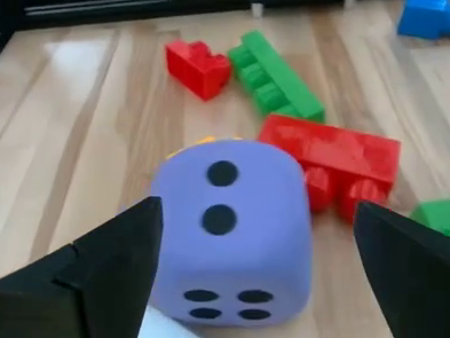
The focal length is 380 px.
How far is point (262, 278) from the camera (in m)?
0.166
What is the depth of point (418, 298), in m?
0.078
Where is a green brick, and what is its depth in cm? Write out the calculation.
Position in the image: (274, 85)
Edge pixels: (255, 101), (292, 71)
Size in the image = sqrt((292 - 255)^2 + (101 - 71)^2) = 48 px
Physical size ≈ 3.9 cm
Depth = focal length * physical size / size in the image = 380 * 3.9 / 48 = 30.9 cm
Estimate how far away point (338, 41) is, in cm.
39.0
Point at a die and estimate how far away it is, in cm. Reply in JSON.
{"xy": [233, 275], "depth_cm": 16.4}
